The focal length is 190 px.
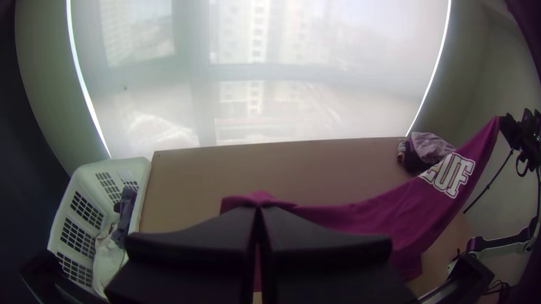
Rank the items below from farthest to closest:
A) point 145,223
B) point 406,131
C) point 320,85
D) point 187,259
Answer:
point 406,131, point 320,85, point 145,223, point 187,259

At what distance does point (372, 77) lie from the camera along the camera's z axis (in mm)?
789

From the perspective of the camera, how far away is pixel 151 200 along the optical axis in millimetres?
493

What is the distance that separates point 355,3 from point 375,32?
0.17 metres

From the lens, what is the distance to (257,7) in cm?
55.3

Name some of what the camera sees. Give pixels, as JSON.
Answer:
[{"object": "shirt", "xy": [366, 217]}]

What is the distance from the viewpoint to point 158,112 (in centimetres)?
76.3

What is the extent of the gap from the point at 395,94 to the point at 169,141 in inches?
49.03

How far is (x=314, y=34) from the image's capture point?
2.108 ft

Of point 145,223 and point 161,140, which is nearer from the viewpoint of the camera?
point 145,223

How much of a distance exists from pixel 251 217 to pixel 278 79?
77.0 centimetres

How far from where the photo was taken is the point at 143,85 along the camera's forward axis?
0.67 m

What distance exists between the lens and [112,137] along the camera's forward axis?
0.80m

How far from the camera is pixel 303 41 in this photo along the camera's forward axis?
0.66 metres

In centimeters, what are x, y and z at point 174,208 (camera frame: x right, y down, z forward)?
(-22.4, 14.3, 48.5)

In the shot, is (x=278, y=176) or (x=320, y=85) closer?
(x=278, y=176)

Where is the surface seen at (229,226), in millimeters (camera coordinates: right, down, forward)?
(-9, 24, 63)

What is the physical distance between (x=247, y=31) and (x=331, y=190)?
62.4 cm
